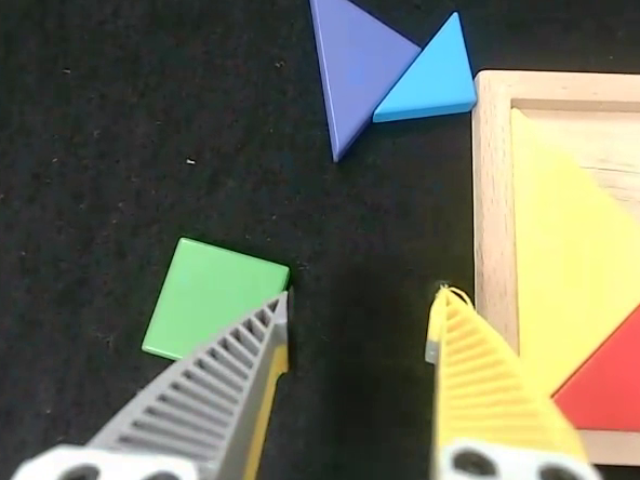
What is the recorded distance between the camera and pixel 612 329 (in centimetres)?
15.1

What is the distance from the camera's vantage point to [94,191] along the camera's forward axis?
16.3 cm

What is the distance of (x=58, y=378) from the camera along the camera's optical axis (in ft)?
0.496

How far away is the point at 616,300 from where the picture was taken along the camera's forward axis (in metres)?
0.152

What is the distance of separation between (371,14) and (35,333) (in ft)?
0.511

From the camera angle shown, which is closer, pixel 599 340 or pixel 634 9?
pixel 599 340

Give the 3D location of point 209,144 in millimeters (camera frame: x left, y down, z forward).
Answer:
(38, -33, 167)

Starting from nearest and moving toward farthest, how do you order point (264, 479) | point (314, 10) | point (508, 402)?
point (508, 402)
point (264, 479)
point (314, 10)

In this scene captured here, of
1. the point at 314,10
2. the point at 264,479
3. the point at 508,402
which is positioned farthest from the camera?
the point at 314,10

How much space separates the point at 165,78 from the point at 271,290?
0.280ft

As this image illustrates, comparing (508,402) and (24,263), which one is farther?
(24,263)

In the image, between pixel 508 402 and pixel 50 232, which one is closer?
pixel 508 402

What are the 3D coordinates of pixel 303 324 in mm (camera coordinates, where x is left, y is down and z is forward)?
(5, 27, 155)

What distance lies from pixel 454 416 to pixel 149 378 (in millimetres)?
96

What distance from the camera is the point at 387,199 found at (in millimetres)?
162

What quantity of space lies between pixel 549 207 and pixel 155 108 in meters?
0.136

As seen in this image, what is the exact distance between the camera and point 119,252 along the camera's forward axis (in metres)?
0.159

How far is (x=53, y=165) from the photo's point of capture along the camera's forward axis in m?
0.165

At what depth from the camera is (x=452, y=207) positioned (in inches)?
6.37

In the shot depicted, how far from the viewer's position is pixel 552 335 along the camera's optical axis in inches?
5.91

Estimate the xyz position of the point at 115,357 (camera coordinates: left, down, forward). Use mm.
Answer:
(63, 36, 152)

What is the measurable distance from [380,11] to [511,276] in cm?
10.4

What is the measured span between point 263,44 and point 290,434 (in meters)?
0.131
